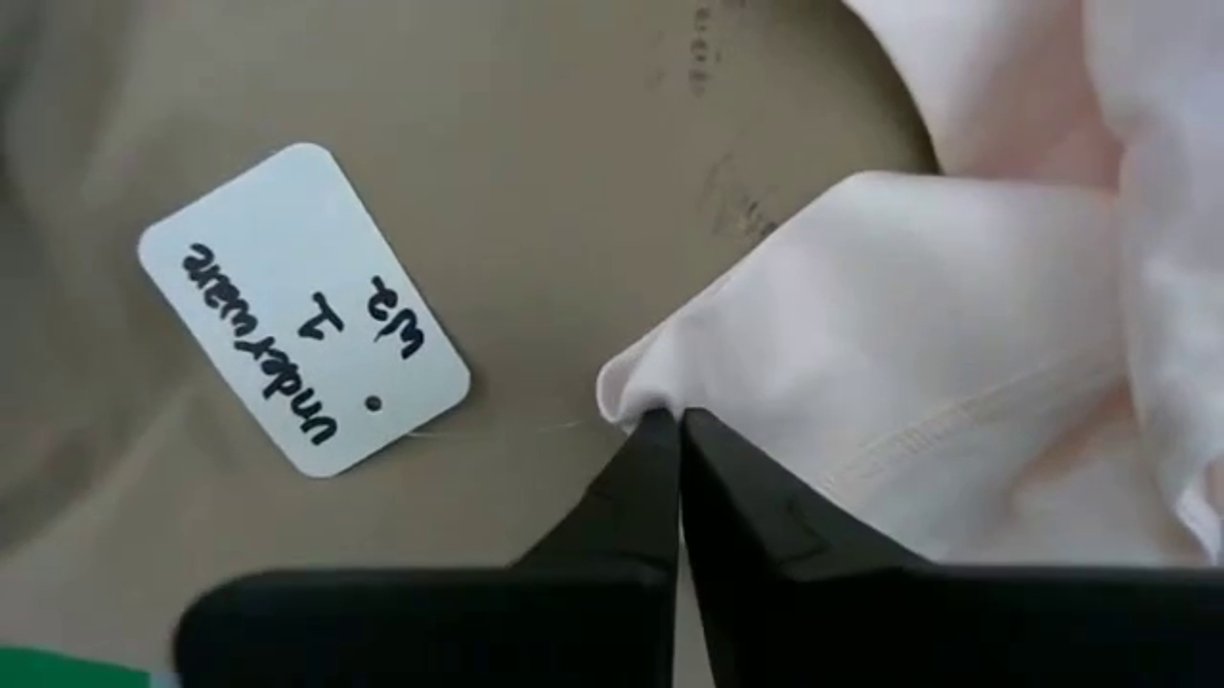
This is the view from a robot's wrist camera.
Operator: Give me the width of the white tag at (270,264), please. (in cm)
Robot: It measures about 3.5 cm.
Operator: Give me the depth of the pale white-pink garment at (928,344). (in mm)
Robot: Somewhere near 119 mm.
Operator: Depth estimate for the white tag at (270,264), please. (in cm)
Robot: I'd estimate 10.6 cm.
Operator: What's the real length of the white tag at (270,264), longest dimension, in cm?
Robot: Approximately 5.2 cm.
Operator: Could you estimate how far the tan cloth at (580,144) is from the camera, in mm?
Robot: The camera is 112 mm from the tan cloth at (580,144).
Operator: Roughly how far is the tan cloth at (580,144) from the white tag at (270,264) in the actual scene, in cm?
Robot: Looks like 5.8 cm.
